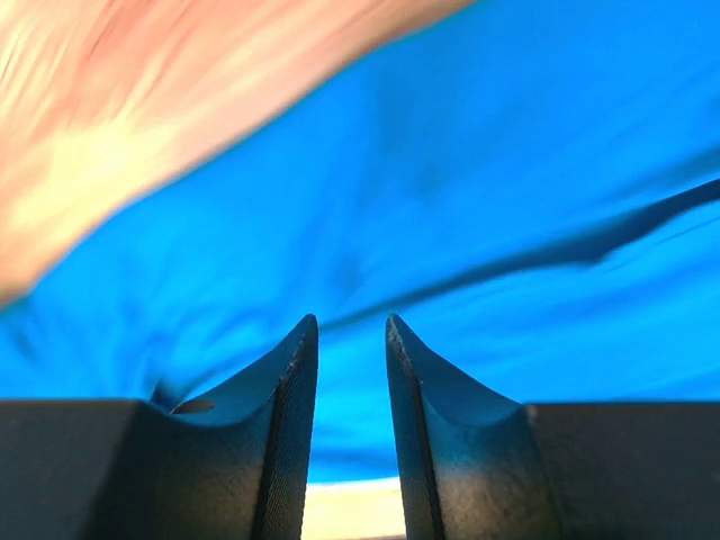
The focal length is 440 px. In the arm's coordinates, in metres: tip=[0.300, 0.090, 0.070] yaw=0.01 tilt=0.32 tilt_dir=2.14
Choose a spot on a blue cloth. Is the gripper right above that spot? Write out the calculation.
Blue cloth: pixel (498, 182)
Where the gripper would land: (374, 246)
Gap right in the picture ≈ 0.047 m
Gap up in the picture ≈ 0.034 m
Picture right, in the arm's axes = (cos(yaw), sin(yaw)) = (cos(0.01), sin(0.01)) = (1.000, 0.010)
Picture up, in the arm's axes = (-sin(yaw), cos(yaw)) = (-0.010, 1.000)
Move = gap right × picture right + gap up × picture up = 0.047 × (1.000, 0.010) + 0.034 × (-0.010, 1.000) = (0.047, 0.034) m
New position = tip + move = (0.300, 0.090) + (0.047, 0.034) = (0.347, 0.124) m
Distance to move = √(0.047² + 0.034²) = 0.058 m
Lined up (within 0.02 m)? 0.058 ≥ 0.02, so no
